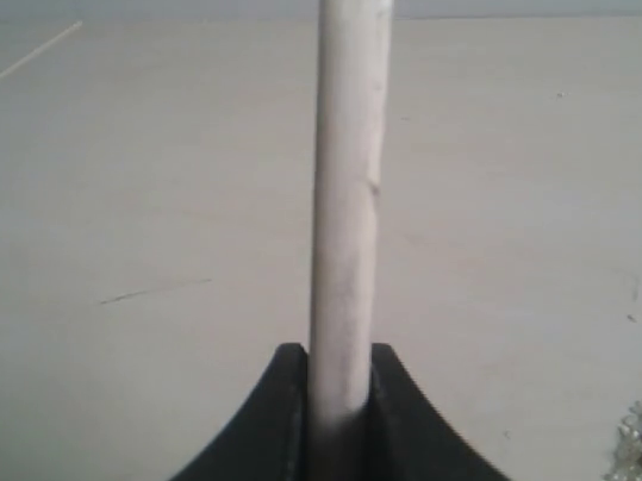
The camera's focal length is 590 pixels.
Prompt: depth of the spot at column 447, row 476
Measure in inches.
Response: 2.9

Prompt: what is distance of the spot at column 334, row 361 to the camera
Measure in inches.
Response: 3.6

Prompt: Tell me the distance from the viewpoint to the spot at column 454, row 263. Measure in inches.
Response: 11.7

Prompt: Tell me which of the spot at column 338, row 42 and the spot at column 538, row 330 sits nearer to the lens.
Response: spot at column 338, row 42

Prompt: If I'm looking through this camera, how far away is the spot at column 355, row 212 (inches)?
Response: 3.3

